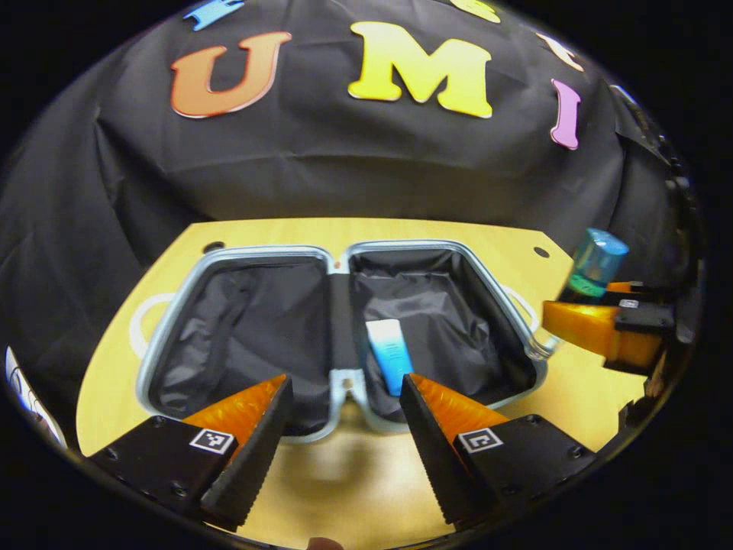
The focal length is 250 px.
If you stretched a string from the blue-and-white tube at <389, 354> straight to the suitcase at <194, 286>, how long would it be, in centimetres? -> Roughly 27.4 centimetres in a straight line.
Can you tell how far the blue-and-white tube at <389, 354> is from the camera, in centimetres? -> Looks like 26.9 centimetres.
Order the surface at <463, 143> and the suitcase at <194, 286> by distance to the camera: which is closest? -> the suitcase at <194, 286>
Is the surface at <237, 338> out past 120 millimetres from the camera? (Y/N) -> Y
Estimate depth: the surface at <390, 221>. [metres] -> Close to 0.598 metres.
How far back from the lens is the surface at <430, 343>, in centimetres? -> Close to 30.4 centimetres.
